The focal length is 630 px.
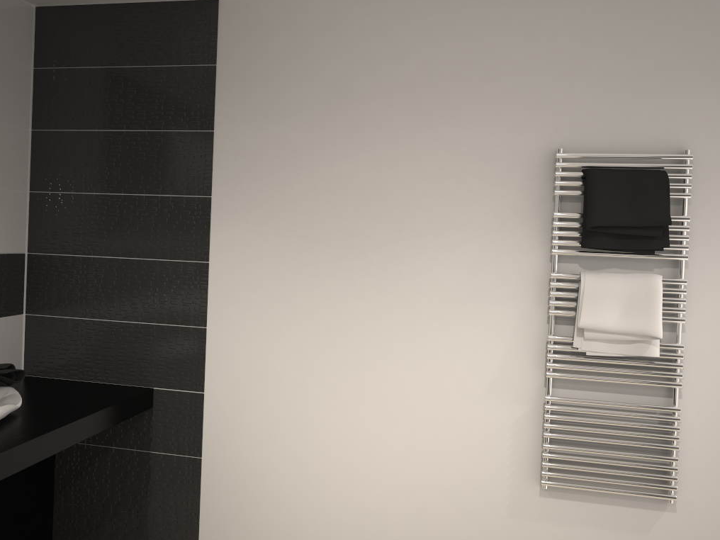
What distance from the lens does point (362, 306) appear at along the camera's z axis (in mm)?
2555

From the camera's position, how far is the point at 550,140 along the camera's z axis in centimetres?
238

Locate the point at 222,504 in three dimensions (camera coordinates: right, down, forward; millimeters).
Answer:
(-584, 1000, 2712)

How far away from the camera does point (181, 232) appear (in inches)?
106

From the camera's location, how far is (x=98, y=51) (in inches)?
108

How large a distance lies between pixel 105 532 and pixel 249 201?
1.61 metres

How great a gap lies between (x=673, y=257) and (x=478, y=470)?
1.08 m

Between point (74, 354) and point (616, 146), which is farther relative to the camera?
point (74, 354)

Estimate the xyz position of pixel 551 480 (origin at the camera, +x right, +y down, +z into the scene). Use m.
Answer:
(0.73, 0.80, 2.43)

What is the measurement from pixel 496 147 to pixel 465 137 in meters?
0.12

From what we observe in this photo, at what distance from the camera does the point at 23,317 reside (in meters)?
2.87

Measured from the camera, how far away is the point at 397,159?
2502 millimetres

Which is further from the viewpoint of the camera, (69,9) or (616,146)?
(69,9)

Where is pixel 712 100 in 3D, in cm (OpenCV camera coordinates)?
(128, -62, 226)

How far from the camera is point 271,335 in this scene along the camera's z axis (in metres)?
2.64

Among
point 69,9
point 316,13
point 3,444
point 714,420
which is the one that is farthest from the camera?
point 69,9

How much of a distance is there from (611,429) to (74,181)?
246 cm

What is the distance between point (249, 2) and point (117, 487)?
2182mm

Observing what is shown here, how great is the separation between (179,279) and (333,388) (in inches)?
32.0

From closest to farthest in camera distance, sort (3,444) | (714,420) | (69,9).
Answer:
(3,444)
(714,420)
(69,9)

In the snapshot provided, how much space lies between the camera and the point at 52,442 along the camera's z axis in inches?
83.8

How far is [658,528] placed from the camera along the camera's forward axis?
2.36 meters

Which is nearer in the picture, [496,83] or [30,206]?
[496,83]
